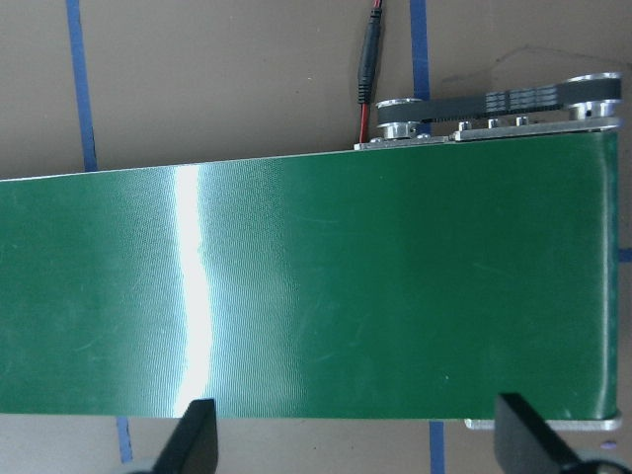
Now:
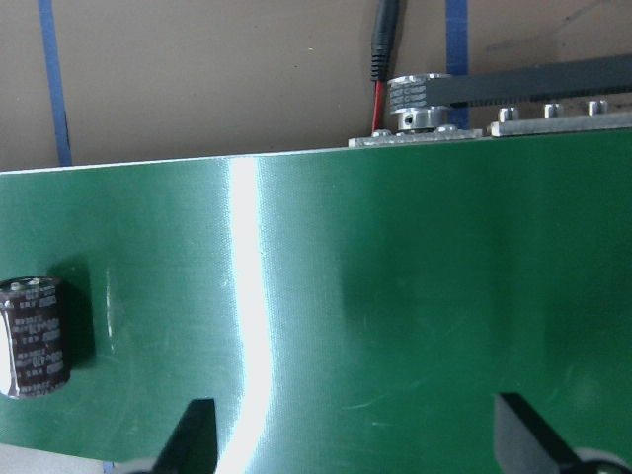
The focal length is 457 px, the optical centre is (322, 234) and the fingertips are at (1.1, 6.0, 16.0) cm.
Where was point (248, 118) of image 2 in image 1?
[257, 130]
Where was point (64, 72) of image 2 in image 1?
[93, 93]
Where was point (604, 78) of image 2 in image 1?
[530, 101]
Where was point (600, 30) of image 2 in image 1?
[522, 66]
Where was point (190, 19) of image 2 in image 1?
[208, 52]
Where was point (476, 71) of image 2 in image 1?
[435, 96]
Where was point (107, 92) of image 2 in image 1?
[132, 110]
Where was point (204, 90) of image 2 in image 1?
[220, 108]
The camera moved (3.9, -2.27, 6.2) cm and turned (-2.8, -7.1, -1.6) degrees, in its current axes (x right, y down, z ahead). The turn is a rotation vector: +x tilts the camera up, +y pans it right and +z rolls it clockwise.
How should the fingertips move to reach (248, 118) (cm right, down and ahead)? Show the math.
Same point in image 1: (257, 130)
Lens distortion: small
Without the rotation = (257, 130) rotated by (2.8, 7.1, 1.6) degrees = (317, 106)
Shift in x = 317 − 248 = 69 px
Pixels from centre = 317 − 322 = -5 px
Depth = (focal length × move right − pixels from centre × move ahead) / shift = (457 × 3.9 − (-5) × 6.2) / 69 = (1782.3 − (-31)) / 69 = 1813.3 / 69 = 26.3 cm
Right of the camera = (x − centre x) × depth / focal length = (248 − 322) × 26.3 / 457 = -4.3 cm
Down from the camera = (y − centre y) × depth / focal length = (118 − 234) × 26.3 / 457 = -6.7 cm
Offset = (right, down, depth) − fingertips = (-4.3, -6.7, 26.3) − (1.1, 6.0, 16.0) = (-5.4, -12.7, 10.3) cm
Would closing now pinch that exact spot? no
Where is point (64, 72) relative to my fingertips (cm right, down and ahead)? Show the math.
Same point in image 1: (93, 93)
Lens distortion: small
Without the rotation = (93, 93) rotated by (2.8, 7.1, 1.6) degrees = (161, 71)
Shift in x = 161 − 64 = 97 px
Pixels from centre = 161 − 322 = -161 px
Depth = (focal length × move right − pixels from centre × move ahead) / shift = (457 × 3.9 − (-161) × 6.2) / 97 = (1782.3 − (-998.2)) / 97 = 2780.5 / 97 = 28.7 cm
Right of the camera = (x − centre x) × depth / focal length = (64 − 322) × 28.7 / 457 = -16.2 cm
Down from the camera = (y − centre y) × depth / focal length = (72 − 234) × 28.7 / 457 = -10.2 cm
Offset = (right, down, depth) − fingertips = (-16.2, -10.2, 28.7) − (1.1, 6.0, 16.0) = (-17.3, -16.2, 12.7) cm
Would closing now pinch that exact spot? no
